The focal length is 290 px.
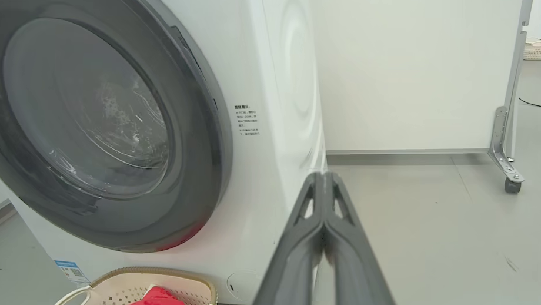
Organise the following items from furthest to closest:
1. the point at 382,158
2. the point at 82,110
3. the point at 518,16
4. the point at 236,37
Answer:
the point at 382,158, the point at 518,16, the point at 82,110, the point at 236,37

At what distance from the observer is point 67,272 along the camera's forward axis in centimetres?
69.4

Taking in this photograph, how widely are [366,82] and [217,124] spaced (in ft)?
2.211

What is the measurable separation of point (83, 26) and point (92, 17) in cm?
2.6

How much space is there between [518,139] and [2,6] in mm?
1444

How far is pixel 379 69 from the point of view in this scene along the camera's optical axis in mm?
885

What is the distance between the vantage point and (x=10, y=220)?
1.192 m

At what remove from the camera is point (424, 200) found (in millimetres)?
808

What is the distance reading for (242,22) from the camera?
352mm

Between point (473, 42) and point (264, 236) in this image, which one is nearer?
point (264, 236)

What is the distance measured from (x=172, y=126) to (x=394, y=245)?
58.0cm

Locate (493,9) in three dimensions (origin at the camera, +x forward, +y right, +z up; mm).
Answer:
(714, 592, 387)

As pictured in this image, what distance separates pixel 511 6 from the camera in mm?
695

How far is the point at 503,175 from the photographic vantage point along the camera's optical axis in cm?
82.9

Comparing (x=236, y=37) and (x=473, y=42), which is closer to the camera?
(x=236, y=37)

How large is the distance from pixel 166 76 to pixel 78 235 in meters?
0.364

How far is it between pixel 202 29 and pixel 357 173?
80.5cm

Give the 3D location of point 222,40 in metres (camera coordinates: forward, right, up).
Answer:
(0.368, -0.056, 0.132)

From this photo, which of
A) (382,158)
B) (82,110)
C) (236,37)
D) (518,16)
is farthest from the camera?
(382,158)

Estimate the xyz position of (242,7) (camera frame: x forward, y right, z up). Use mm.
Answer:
(346, -30, 163)

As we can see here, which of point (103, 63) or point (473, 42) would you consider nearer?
point (103, 63)

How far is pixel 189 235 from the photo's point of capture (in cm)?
46.3

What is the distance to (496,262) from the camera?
556mm
